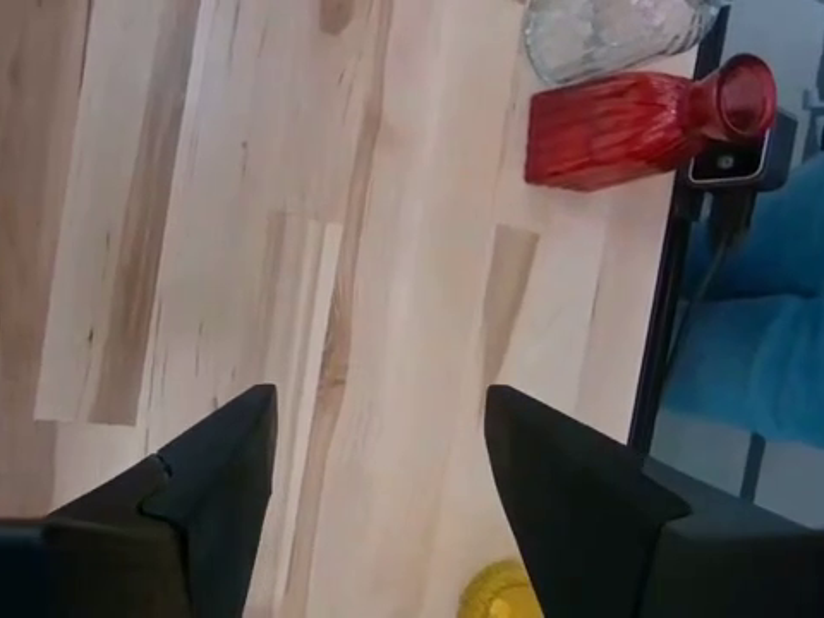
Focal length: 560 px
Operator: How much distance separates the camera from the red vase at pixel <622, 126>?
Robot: 27.2 cm
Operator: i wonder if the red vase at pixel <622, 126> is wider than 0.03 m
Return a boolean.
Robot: true
